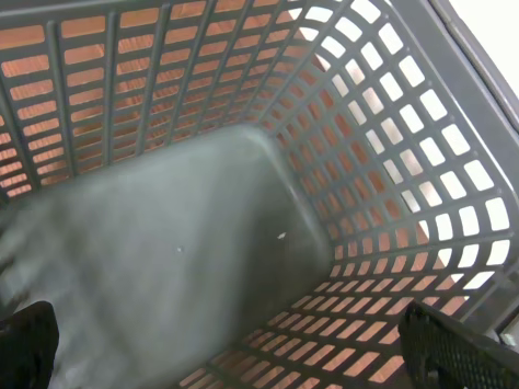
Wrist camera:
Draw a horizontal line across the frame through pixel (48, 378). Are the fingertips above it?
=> Yes.
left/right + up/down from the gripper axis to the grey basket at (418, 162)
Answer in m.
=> 0.179 meters right and 0.043 meters down.
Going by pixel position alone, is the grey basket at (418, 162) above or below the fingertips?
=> Above.
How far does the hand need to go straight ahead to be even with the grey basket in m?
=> 0.239 meters.
